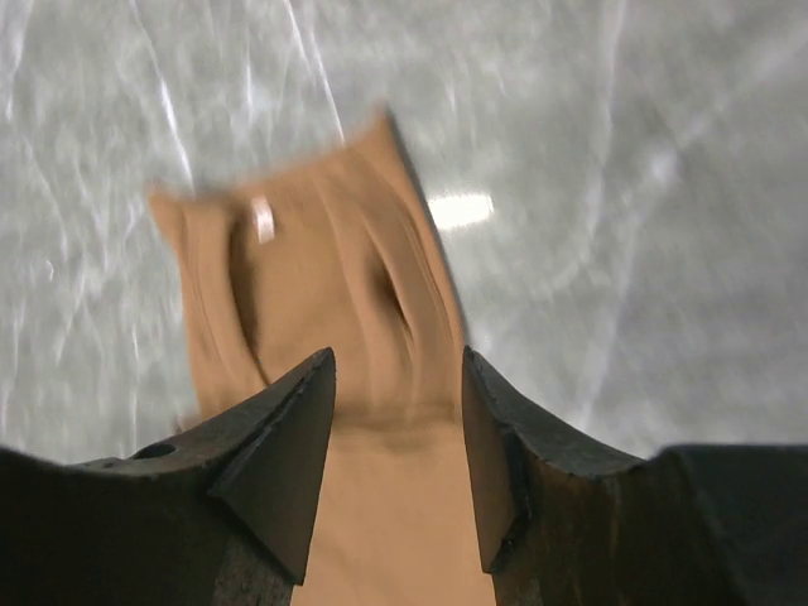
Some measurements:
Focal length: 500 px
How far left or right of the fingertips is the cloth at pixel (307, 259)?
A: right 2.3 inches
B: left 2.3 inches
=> B
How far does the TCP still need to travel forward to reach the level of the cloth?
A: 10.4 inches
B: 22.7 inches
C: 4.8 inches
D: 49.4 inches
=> C
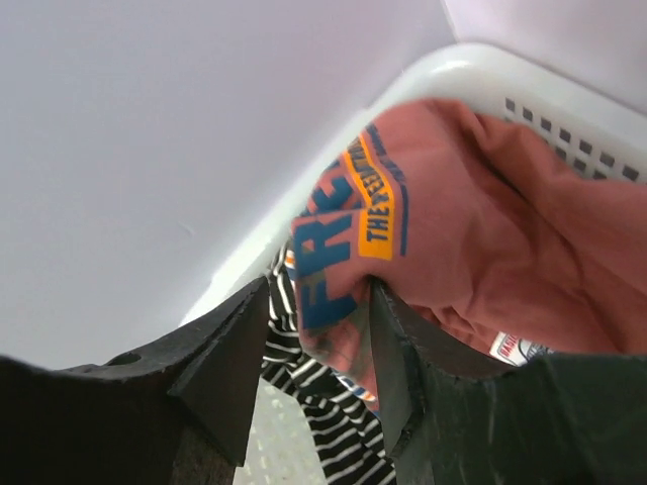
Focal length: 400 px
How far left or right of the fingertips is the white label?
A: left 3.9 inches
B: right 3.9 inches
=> B
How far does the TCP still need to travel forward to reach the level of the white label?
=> 0.4 inches.
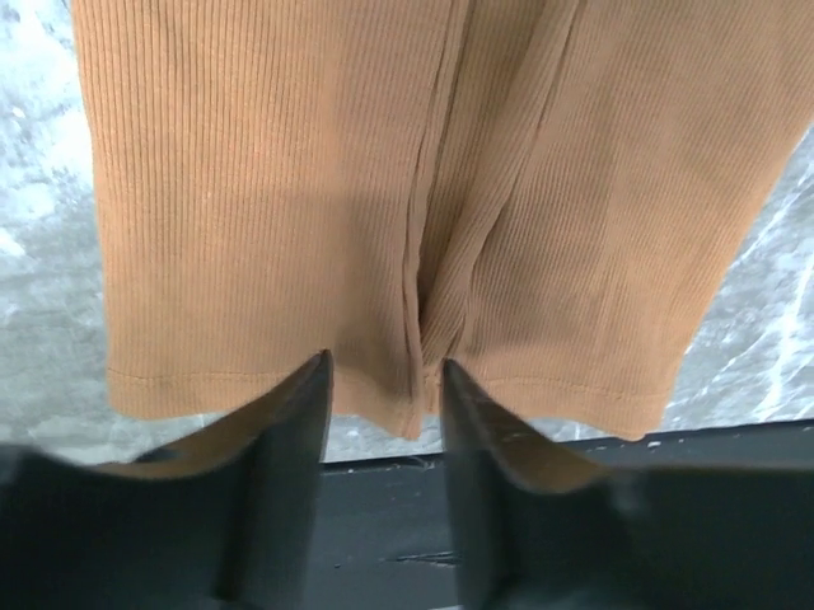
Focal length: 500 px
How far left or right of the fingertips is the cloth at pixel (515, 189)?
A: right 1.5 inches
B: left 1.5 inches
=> A
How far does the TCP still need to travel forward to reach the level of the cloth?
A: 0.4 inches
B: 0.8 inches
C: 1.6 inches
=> C
